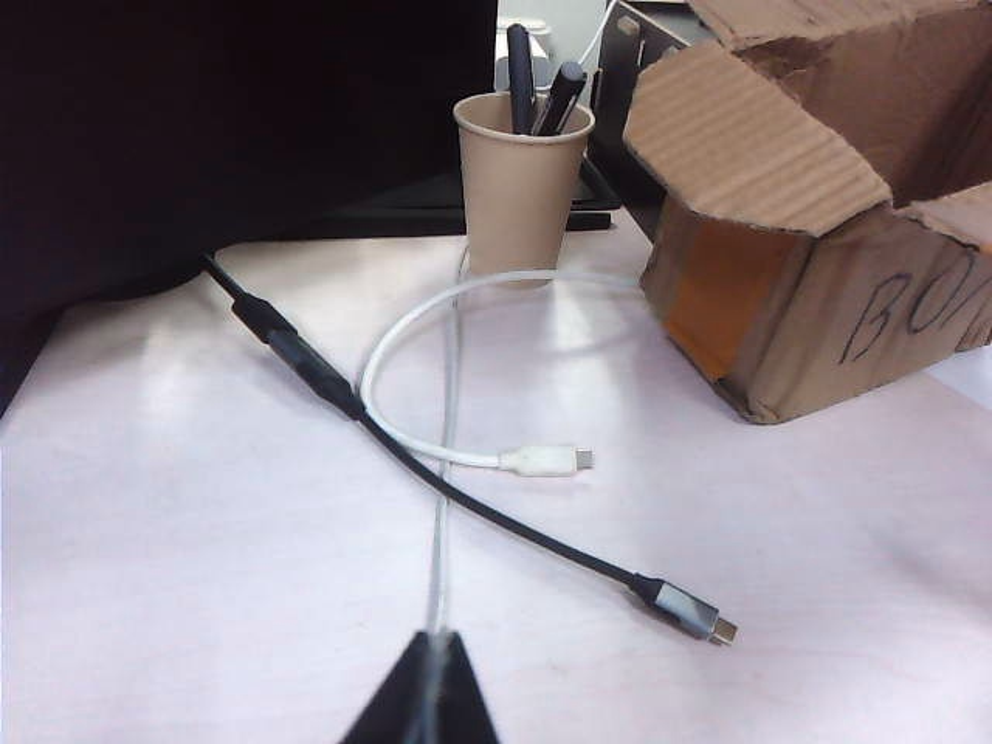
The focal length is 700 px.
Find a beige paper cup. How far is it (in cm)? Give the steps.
Position in the image: (518, 177)
Opposite edges: (464, 185), (577, 175)
Size in the image = √((577 - 464)² + (185 - 175)²) = 113 px
Actual size ≈ 6.1 cm
Depth = focal length · actual size / size in the image = 700 · 6.1 / 113 = 37.8 cm
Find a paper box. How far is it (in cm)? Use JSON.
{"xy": [817, 143], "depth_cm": 24.0}
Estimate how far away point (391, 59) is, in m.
0.363
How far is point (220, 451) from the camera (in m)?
0.293
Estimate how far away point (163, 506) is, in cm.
26.8
